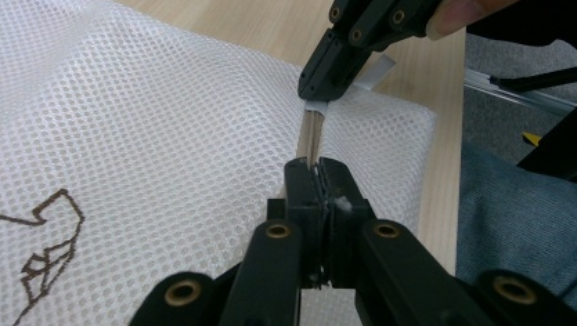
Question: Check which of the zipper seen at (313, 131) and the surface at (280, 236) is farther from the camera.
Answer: The zipper seen at (313, 131).

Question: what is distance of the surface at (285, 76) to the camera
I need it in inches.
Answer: About 7.2 inches.

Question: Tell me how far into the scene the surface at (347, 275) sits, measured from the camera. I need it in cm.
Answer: About 7.7 centimetres.

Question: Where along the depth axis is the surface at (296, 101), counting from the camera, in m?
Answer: About 0.176 metres.

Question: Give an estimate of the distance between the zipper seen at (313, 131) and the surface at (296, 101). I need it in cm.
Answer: About 2.2 centimetres.

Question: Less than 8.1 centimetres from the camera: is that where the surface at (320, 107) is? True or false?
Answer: False.

